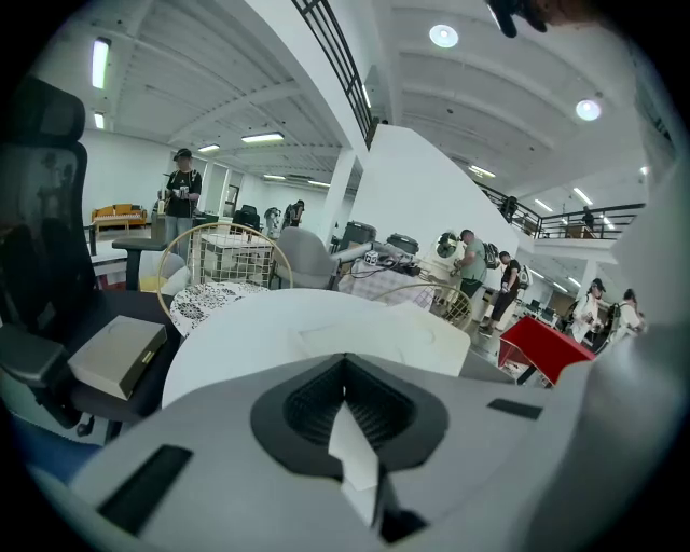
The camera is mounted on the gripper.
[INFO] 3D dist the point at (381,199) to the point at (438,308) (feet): 8.7
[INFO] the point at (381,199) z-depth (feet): 11.4
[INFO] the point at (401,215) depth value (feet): 11.2
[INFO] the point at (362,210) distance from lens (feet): 11.9
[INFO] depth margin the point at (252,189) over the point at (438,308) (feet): 7.2
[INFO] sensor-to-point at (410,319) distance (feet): 0.8
